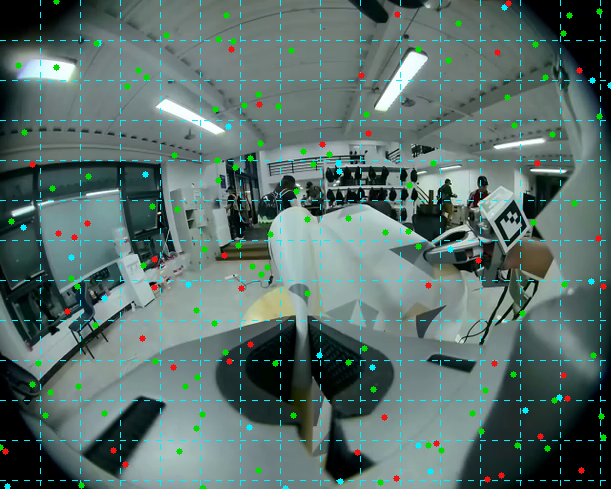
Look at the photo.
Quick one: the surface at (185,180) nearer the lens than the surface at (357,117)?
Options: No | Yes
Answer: No
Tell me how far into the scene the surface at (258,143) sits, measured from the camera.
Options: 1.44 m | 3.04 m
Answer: 3.04 m
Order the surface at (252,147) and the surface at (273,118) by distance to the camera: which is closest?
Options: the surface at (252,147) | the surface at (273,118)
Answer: the surface at (273,118)
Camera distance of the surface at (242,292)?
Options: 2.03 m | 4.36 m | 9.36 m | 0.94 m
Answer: 2.03 m
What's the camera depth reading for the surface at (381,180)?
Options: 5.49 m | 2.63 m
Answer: 2.63 m
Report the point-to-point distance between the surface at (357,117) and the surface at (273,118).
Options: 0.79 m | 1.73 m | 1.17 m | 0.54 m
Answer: 1.73 m
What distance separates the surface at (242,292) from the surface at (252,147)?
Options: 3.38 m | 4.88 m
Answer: 3.38 m
